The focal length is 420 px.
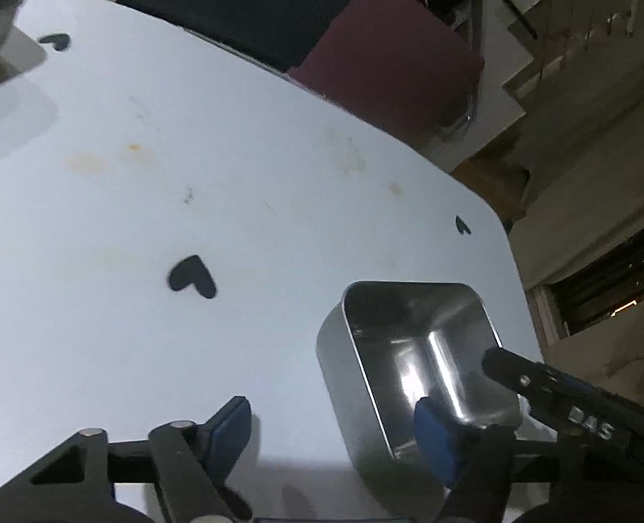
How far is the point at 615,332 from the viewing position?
5.555 feet

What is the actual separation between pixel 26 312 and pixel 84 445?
0.098 m

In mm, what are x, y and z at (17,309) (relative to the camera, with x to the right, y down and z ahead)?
(-133, 17, 144)

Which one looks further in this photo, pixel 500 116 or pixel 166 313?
pixel 500 116

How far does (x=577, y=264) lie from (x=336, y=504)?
243.0 centimetres

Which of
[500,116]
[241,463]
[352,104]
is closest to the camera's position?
[241,463]

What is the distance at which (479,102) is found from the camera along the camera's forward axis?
1.843 meters

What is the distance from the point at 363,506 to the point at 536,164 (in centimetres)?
266.8

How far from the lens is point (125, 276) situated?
185 millimetres

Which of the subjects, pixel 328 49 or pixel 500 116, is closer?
pixel 328 49

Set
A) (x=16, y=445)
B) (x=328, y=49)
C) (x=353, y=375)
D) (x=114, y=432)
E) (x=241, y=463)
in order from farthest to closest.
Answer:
(x=328, y=49) > (x=353, y=375) > (x=241, y=463) > (x=114, y=432) > (x=16, y=445)

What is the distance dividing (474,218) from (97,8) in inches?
17.78

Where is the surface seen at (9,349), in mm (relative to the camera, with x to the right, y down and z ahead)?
(-131, 32, 134)

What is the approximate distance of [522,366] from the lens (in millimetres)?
211

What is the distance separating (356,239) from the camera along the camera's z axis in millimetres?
303

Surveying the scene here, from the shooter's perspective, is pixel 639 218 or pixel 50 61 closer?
pixel 50 61

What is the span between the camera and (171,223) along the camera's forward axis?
0.217 metres

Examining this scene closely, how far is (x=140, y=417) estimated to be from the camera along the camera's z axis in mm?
155

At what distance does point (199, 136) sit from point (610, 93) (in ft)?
8.032

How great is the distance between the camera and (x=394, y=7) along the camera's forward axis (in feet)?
4.380

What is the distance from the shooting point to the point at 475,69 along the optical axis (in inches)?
62.60

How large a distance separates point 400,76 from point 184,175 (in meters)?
1.561

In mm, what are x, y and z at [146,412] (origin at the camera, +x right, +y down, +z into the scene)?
(-76, 62, 158)
